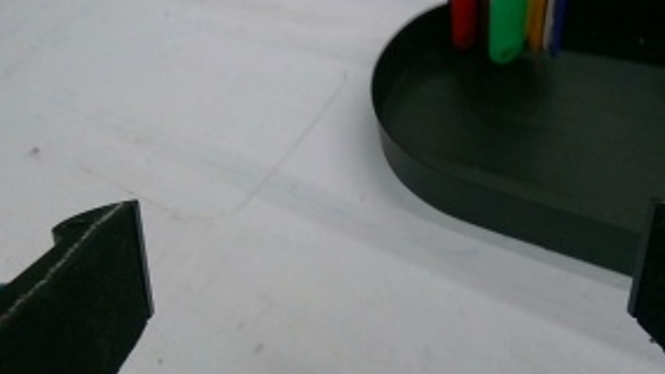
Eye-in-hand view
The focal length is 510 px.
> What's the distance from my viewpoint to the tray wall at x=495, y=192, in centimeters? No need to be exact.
21cm
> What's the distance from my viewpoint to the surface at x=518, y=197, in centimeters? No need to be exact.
20cm
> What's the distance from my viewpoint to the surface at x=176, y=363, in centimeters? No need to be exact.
22cm
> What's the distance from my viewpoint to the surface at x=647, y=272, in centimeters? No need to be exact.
9cm
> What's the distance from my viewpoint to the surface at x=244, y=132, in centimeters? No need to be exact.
31cm
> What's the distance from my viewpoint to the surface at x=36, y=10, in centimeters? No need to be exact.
48cm
